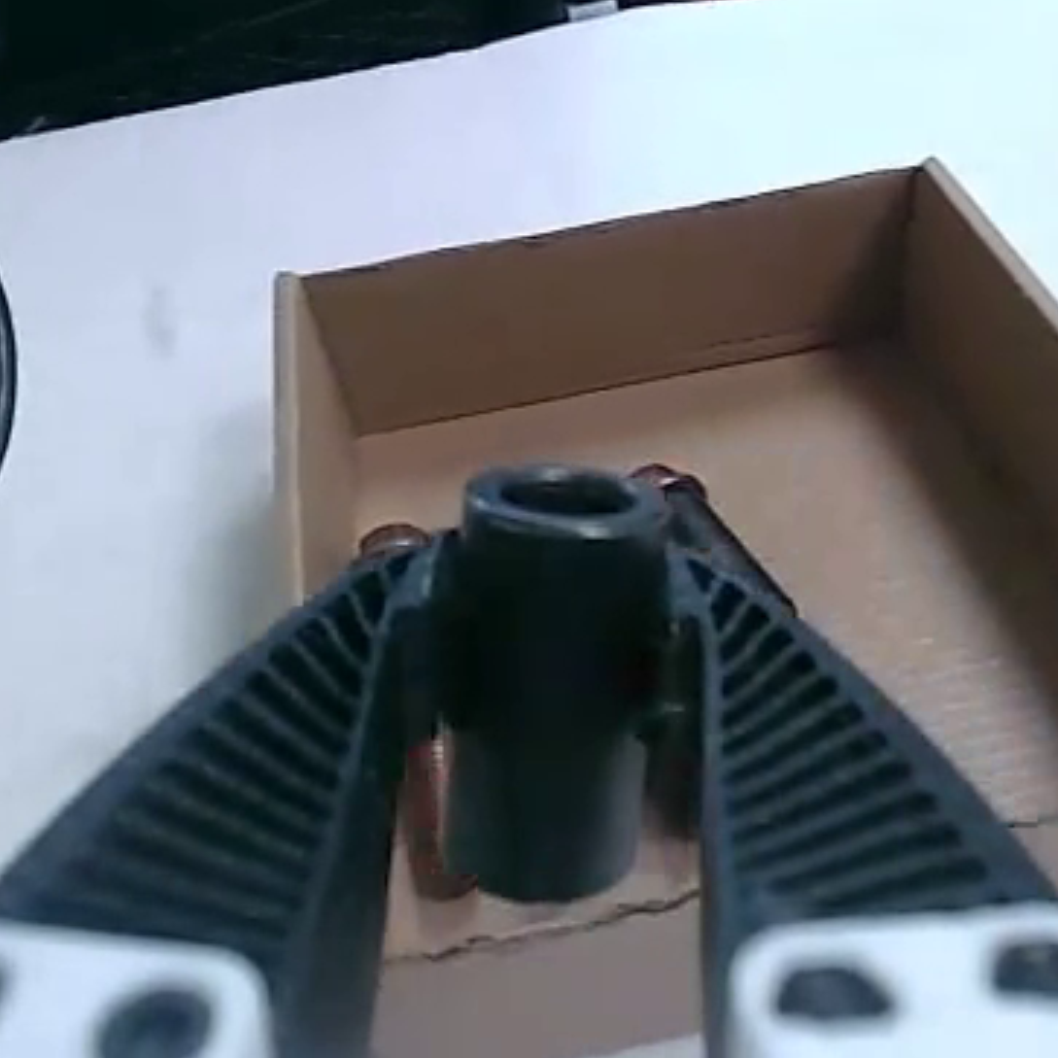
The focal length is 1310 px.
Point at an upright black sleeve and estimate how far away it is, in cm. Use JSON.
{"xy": [549, 668], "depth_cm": 12.2}
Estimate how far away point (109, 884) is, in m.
0.084
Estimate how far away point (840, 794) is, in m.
0.094
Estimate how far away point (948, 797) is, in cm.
9.4
